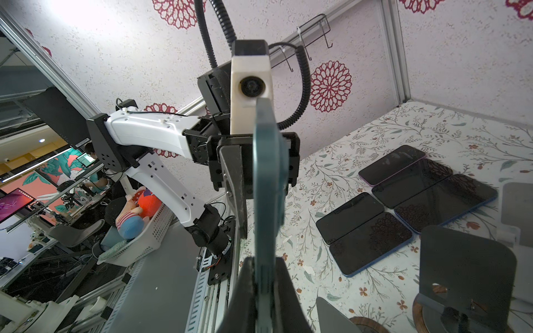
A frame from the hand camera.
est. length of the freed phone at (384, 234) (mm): 145
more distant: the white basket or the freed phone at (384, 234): white basket
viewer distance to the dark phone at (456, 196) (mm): 349
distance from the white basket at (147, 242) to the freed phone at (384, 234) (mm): 822
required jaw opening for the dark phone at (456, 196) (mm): 76
